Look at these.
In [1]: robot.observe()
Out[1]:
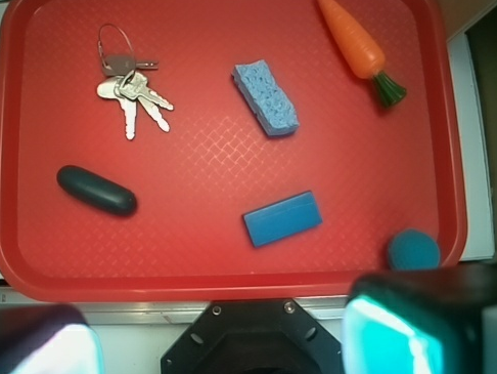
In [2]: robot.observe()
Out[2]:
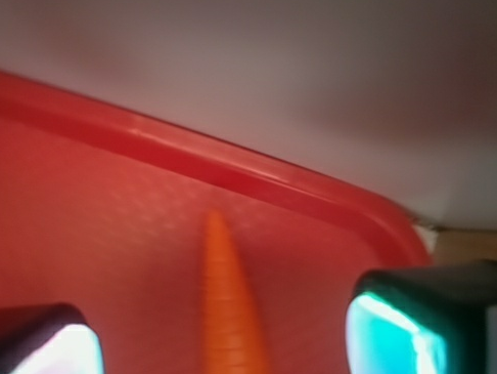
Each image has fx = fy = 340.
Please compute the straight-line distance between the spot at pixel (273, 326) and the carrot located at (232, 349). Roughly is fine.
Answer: Approximately 24 mm.
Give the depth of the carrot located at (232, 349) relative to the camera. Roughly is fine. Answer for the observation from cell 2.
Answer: That's 153 mm.
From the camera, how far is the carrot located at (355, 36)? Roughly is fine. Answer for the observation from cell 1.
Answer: 306 mm.
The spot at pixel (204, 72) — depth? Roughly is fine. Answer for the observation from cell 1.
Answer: Close to 307 mm.
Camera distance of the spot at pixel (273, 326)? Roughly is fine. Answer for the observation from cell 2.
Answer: That's 166 mm.
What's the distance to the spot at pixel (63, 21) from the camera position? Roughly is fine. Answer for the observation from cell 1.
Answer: I'd estimate 301 mm.
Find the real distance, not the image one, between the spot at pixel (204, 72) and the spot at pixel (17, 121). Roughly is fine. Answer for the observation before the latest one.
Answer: They're about 174 mm apart.
